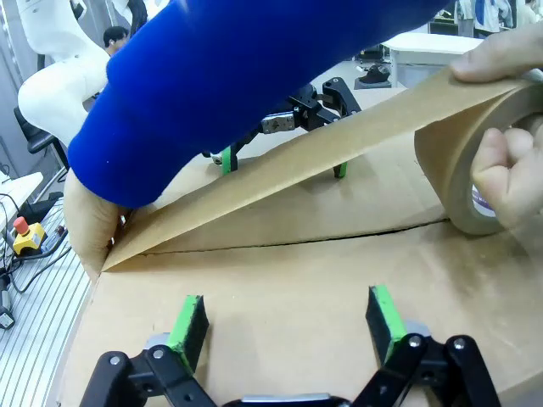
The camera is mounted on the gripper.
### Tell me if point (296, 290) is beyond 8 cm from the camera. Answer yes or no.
Yes.

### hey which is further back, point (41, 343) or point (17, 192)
Point (17, 192).

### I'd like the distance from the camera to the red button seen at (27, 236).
Around 59.9 cm.

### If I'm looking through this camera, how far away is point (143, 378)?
Around 8.5 cm.

